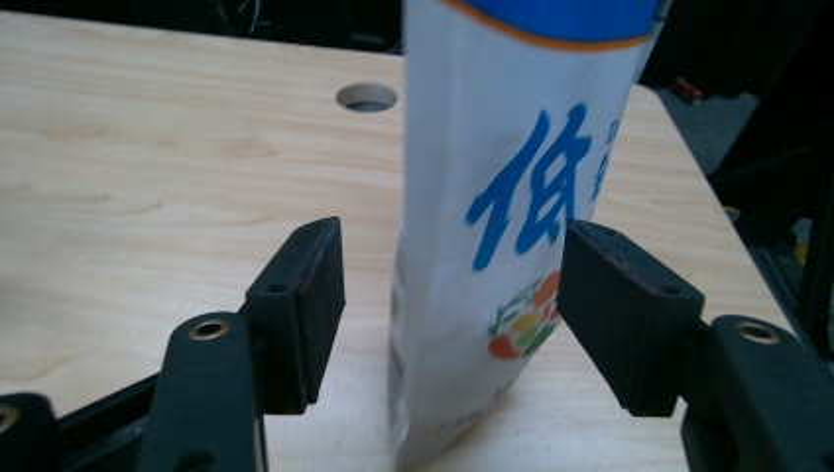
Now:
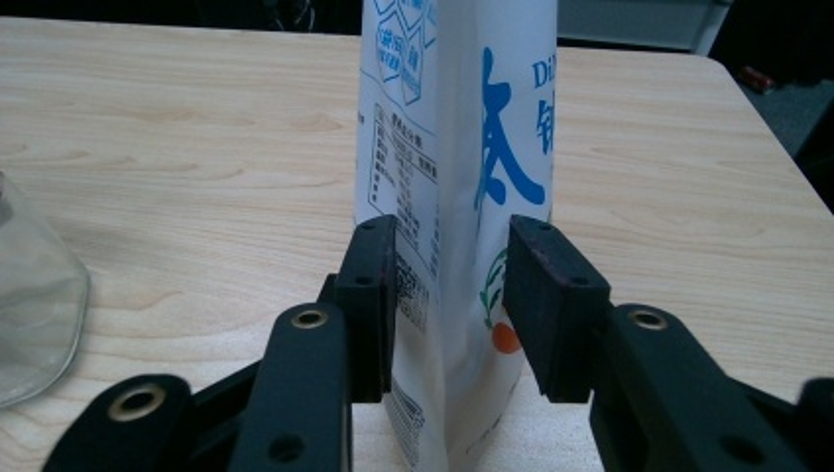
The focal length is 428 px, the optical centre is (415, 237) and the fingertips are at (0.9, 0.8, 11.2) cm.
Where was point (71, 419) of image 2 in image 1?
out of view
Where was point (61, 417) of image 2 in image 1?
out of view
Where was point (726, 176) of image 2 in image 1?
[658, 215]
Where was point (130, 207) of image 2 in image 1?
[23, 248]
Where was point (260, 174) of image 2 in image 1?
[182, 208]
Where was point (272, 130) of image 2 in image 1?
[198, 155]
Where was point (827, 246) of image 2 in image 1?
[746, 293]
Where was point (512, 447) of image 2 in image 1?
out of view
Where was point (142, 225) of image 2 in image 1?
[37, 271]
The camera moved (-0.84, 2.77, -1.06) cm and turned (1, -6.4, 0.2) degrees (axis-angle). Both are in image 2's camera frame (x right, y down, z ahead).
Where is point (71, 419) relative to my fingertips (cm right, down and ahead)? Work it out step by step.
In image 1: out of view, so can't triangulate
Depth ≈ 15.9 cm
Right of the camera ≈ -12.9 cm
Down from the camera ≈ 6.9 cm
Offset = (right, down, depth) - fingertips = (-12.9, 6.9, 15.9) - (0.9, 0.8, 11.2) = (-13.8, 6.1, 4.7) cm
Between the fingers? no
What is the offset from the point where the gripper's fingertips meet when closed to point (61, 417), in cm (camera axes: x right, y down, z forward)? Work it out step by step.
In image 1: out of view, so can't triangulate
Depth ≈ 16.0 cm
Right of the camera = (x - centre x) × depth / focal length = (61 - 415) × 16.0 / 428 = -13.2 cm
Down from the camera = (y - centre y) × depth / focal length = (417 - 237) × 16.0 / 428 = 6.7 cm
Offset = (right, down, depth) - fingertips = (-13.2, 6.7, 16.0) - (0.9, 0.8, 11.2) = (-14.1, 5.9, 4.8) cm
Between the fingers? no
